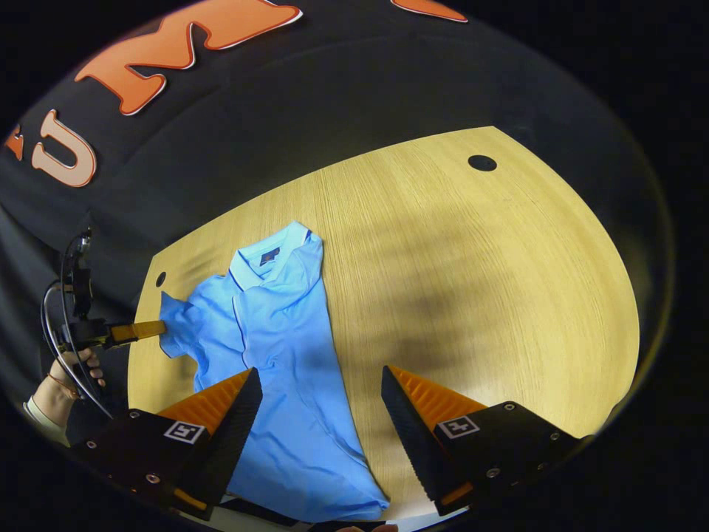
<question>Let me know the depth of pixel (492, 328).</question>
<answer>22.6 cm.</answer>
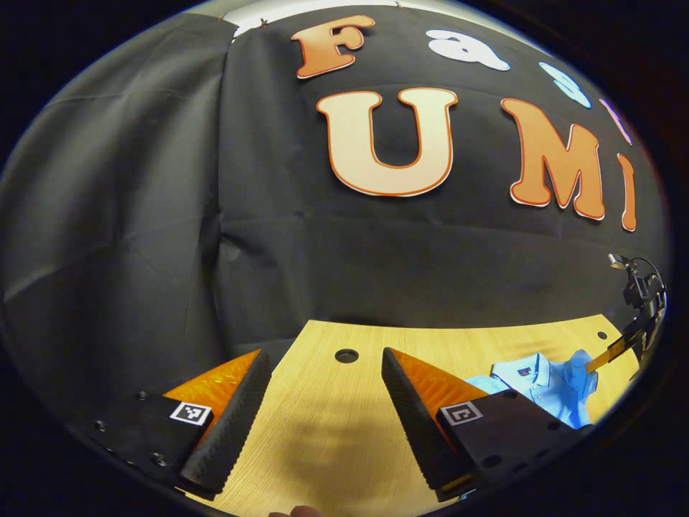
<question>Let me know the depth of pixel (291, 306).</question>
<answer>60.9 cm.</answer>
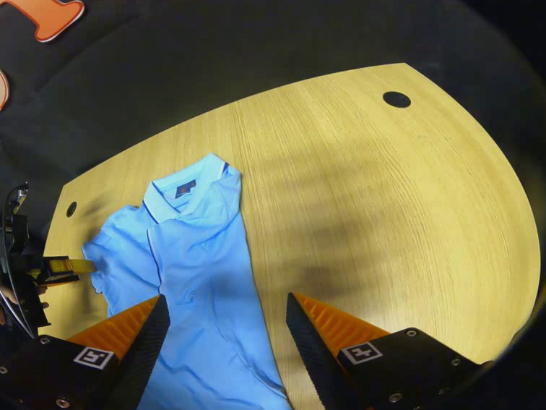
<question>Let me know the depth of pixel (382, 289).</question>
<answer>22.7 cm.</answer>
